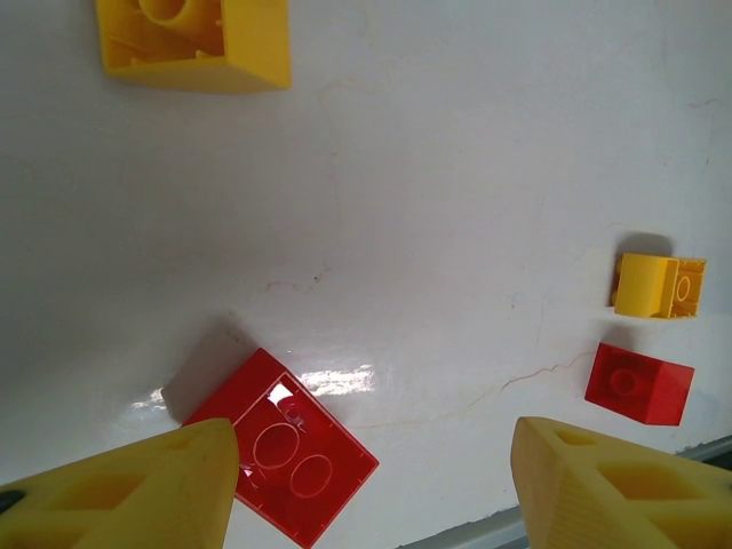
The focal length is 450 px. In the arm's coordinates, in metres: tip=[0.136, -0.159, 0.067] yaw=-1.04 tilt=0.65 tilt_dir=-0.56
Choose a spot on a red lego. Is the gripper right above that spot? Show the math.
Red lego: at (280, 446)
Going straight down, the gripper lands at: (307, 390)
Error right in the picture ≈ -0.008 m
Error up in the picture ≈ -0.014 m
Picture right, in the arm's axes = (cos(yaw), sin(yaw)) = (cos(-1.04), sin(-1.04)) = (0.506, -0.862)
Picture up, in the arm's axes = (-sin(yaw), cos(yaw)) = (0.862, 0.506)
Move = error right · picture right + error up · picture up = -0.008 · (0.506, -0.862) + (-0.014) · (0.862, 0.506) = (-0.016, 0.000) m
Target = tip + move = (0.136, -0.159) + (-0.016, 0.000) = (0.120, -0.159) m
Distance to move = √((-0.016)² + 0.000²) = 0.016 m
Lined up (within 0.02 m)? 0.016 < 0.02, so yes
